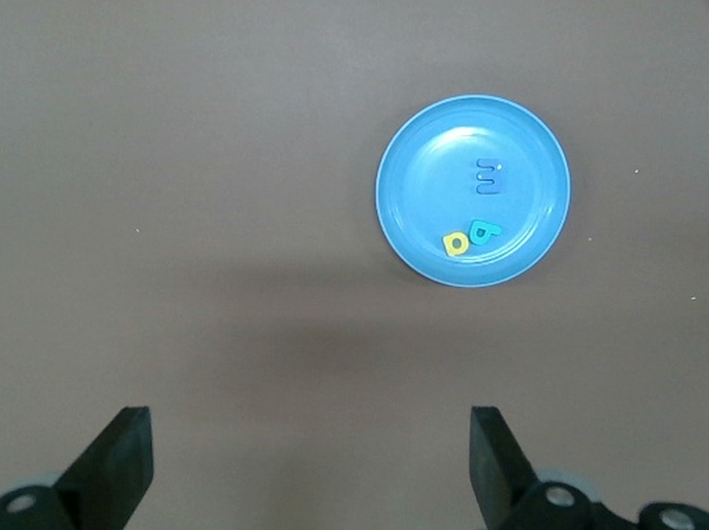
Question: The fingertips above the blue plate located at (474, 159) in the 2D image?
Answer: No.

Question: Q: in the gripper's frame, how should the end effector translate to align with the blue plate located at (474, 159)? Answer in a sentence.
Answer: It needs 14.2 centimetres to the right and 8.5 centimetres up.

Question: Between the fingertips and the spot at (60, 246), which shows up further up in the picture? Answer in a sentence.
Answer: The spot at (60, 246) is further up in the picture.

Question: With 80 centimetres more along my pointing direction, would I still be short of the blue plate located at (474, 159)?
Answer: no

